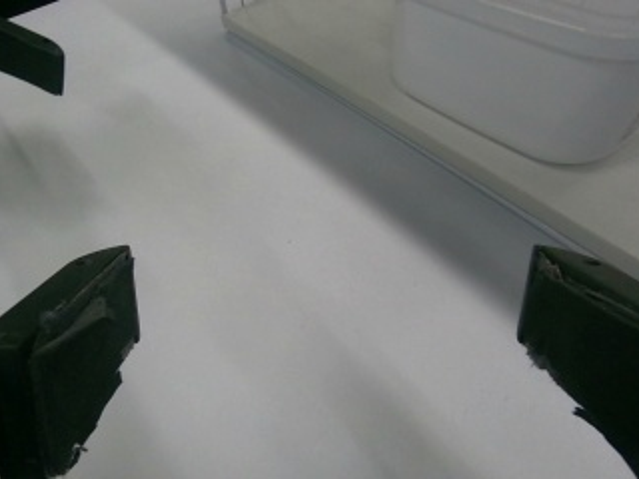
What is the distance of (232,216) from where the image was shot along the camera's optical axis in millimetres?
213

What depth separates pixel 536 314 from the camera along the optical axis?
3.58 inches

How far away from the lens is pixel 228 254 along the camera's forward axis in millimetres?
200

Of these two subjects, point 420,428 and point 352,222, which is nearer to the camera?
point 420,428

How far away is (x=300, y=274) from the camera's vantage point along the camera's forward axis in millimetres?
192

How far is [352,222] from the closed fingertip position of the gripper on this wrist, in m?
0.098

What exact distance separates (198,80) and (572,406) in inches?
10.54

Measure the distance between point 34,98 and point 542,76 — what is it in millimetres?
300

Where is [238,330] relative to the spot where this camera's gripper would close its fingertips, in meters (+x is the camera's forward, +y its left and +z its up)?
(0.064, 0.035, -0.031)

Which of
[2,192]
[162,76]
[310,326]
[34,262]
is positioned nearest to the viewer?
[310,326]

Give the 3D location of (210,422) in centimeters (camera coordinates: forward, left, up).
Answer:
(15.6, 4.0, -6.7)

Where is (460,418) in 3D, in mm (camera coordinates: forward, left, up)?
(155, -49, -63)

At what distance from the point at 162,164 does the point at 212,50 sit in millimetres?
116

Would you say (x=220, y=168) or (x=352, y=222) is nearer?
(x=352, y=222)

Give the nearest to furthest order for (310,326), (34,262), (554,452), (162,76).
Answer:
(554,452), (310,326), (34,262), (162,76)

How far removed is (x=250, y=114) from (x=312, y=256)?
0.364 ft

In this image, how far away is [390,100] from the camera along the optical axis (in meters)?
0.237

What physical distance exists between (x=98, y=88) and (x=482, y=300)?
27.1 cm

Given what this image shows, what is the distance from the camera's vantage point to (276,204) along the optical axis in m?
0.217

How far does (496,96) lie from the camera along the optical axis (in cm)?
19.2

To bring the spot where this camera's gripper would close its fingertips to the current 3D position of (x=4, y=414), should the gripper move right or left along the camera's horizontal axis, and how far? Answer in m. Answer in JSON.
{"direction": "left", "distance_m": 0.045}

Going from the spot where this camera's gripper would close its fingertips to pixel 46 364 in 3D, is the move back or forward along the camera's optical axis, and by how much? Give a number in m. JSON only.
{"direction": "back", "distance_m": 0.054}

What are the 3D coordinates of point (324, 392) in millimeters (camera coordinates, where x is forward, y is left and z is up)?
(162, -2, -57)

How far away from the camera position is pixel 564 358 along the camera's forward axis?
0.084 m

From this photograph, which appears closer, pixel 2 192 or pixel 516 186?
pixel 516 186

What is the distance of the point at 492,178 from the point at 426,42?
0.228 feet

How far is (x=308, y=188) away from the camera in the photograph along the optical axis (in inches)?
8.78
